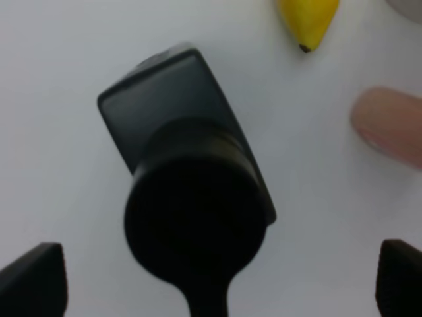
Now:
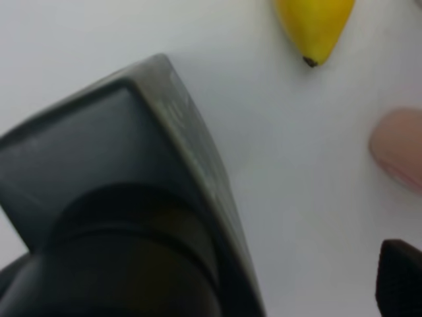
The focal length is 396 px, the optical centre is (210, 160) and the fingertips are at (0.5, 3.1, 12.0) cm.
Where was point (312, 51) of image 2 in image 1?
[306, 40]
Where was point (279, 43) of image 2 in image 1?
[280, 33]
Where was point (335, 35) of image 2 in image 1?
[325, 27]
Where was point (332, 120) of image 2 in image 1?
[322, 97]
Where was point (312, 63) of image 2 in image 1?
[306, 49]
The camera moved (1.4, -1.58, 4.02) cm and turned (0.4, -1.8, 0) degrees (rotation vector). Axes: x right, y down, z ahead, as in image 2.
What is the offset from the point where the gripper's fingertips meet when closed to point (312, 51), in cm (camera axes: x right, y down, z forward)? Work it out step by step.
In image 1: (306, 40)
Lens distortion: small
Without the rotation = (306, 40) rotated by (-0.4, 1.8, 0) degrees = (319, 42)
Disparity in y = 42 - 51 = -9 px, too small to triangulate
Estimated depth ≈ 15.0 cm
Right of the camera = (x - centre x) · depth / focal length = (312 - 210) · 15.0 / 396 = 3.9 cm
Down from the camera = (y - centre y) · depth / focal length = (51 - 160) · 15.0 / 396 = -4.1 cm
Offset = (right, down, depth) - fingertips = (3.9, -4.1, 15.0) - (0.5, 3.1, 12.0) = (3.4, -7.2, 3.0) cm
Between the fingers? no
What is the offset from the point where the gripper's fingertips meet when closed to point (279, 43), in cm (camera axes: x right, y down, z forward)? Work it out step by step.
In image 1: (280, 33)
Lens distortion: small
Without the rotation = (280, 33) rotated by (-0.4, 1.8, 0) degrees = (293, 35)
Disparity in x = 293 - 279 = 14 px
Pixels from centre = 293 - 210 = 83 px
Depth = (focal length · move right - pixels from centre · move ahead) / disparity = (396 · 1.4 - 83 · 4.02) / 14 = (554.4 - 333.66) / 14 = 220.74 / 14 = 15.8 cm
Right of the camera = (x - centre x) · depth / focal length = (279 - 210) · 15.8 / 396 = 2.8 cm
Down from the camera = (y - centre y) · depth / focal length = (43 - 160) · 15.8 / 396 = -4.7 cm
Offset = (right, down, depth) - fingertips = (2.8, -4.7, 15.8) - (0.5, 3.1, 12.0) = (2.3, -7.8, 3.8) cm
Between the fingers? no
